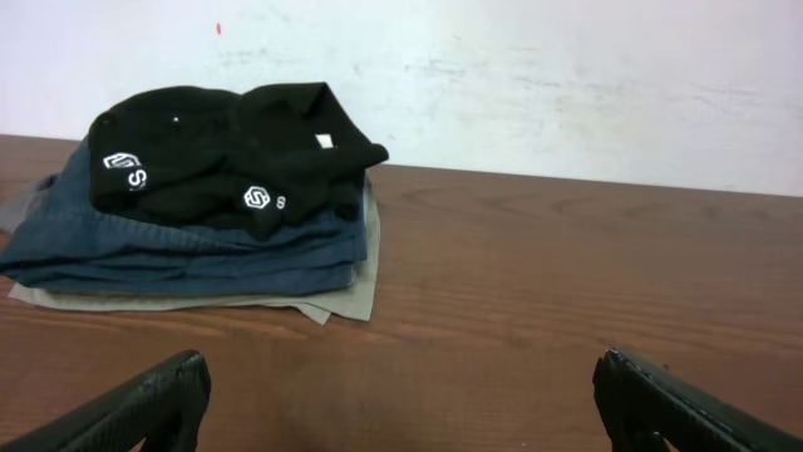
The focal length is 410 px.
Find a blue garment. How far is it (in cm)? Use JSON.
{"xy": [79, 249], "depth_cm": 28.2}
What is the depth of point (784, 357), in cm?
35.0
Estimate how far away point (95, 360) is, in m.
0.279
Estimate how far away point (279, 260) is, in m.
0.328
